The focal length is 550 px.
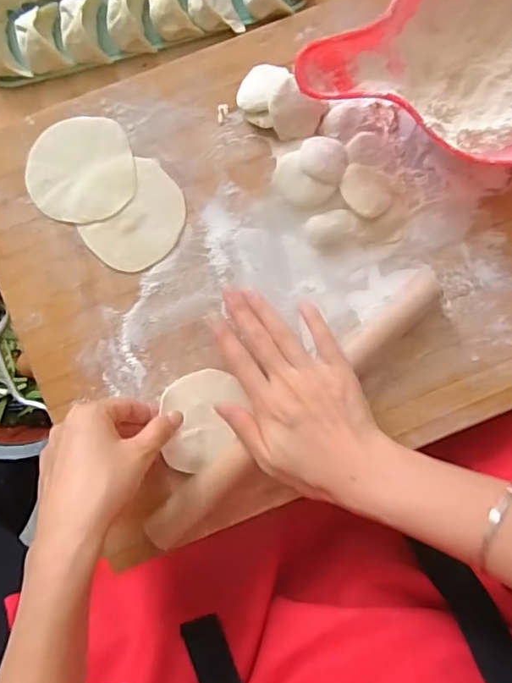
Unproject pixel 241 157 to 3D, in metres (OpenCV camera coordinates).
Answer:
(-0.011, -0.141, 0.423)

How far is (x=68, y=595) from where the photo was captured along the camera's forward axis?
0.938 ft

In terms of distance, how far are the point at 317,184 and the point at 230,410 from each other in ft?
0.584

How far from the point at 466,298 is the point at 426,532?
0.192 m

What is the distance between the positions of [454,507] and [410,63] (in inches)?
12.25

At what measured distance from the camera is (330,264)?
0.423m

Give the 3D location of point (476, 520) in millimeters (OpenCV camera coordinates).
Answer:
(122, 100, 309)

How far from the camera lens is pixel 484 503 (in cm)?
31.0

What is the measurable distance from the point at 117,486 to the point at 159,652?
0.209m

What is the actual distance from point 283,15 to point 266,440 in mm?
328

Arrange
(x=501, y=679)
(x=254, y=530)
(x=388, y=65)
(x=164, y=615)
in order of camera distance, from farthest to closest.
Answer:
(x=254, y=530), (x=164, y=615), (x=388, y=65), (x=501, y=679)

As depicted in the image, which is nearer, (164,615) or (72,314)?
(72,314)

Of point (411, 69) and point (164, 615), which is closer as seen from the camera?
point (411, 69)

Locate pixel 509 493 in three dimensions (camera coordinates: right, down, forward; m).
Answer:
(0.142, 0.086, 0.312)

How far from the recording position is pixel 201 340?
42.2 cm

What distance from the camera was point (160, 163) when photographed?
1.377 feet

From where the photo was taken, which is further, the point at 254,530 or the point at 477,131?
the point at 254,530

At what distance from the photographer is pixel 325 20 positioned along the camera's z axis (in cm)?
43.2

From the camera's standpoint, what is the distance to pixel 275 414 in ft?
1.235

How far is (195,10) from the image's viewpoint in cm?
42.3

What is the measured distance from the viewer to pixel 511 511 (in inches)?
12.17

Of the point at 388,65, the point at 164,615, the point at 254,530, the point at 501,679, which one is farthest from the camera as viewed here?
the point at 254,530

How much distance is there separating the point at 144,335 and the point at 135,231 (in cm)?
7.9
